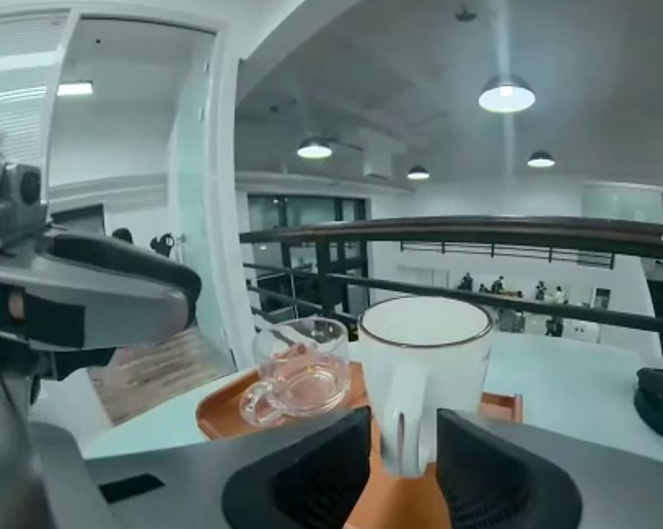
What's the camera depth reading for the surface at (x=290, y=157)? Round it. Answer: 4.6 m
Say which is more distant from the camera: the surface at (x=320, y=70) or the surface at (x=605, y=422). Answer: the surface at (x=320, y=70)
Compare the surface at (x=627, y=215) with the surface at (x=531, y=223): which one is closer to the camera? Answer: the surface at (x=531, y=223)
So how far away from us is the surface at (x=422, y=254) in this picture? Round it. Answer: 6.5 m
In three-dimensional space, how far apart are the surface at (x=422, y=254) and the surface at (x=518, y=404)? Round it. Answer: 6.8 m
The surface at (x=531, y=223) is how far from the surface at (x=605, y=422)? Round it. Answer: 0.5 m
How long would a straight line from the surface at (x=627, y=215) to the surface at (x=320, y=70) be? Round it. Answer: 6.2 m
